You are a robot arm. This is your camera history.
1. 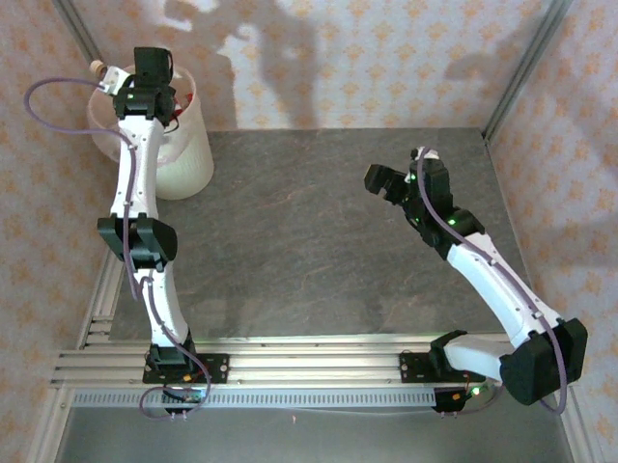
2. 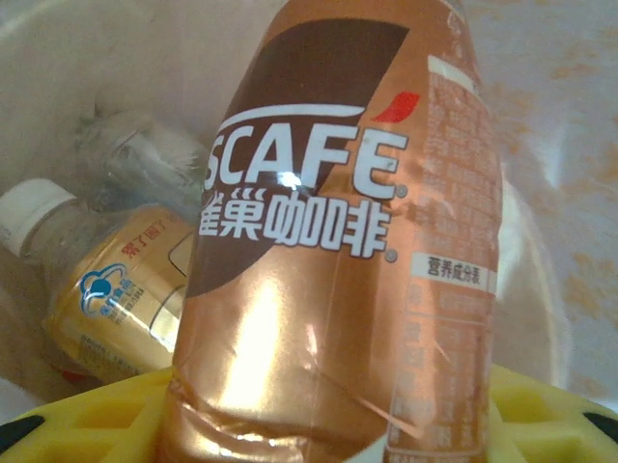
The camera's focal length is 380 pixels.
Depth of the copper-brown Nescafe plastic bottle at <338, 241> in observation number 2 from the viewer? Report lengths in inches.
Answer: From the lens, the copper-brown Nescafe plastic bottle at <338, 241> in observation number 2 is about 2.2 in away.
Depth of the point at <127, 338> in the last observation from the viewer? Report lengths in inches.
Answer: The camera sees the point at <127, 338> in the last observation at a depth of 4.2 in.
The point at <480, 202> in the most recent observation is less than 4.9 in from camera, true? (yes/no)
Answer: yes
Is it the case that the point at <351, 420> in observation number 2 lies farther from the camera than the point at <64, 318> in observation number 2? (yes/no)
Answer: no
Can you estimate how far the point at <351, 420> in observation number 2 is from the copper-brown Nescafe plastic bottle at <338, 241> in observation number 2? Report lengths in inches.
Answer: The distance separating the copper-brown Nescafe plastic bottle at <338, 241> in observation number 2 and the point at <351, 420> in observation number 2 is roughly 1.0 in.
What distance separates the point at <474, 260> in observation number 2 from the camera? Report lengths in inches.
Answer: The range from the camera to the point at <474, 260> in observation number 2 is 2.4 in.
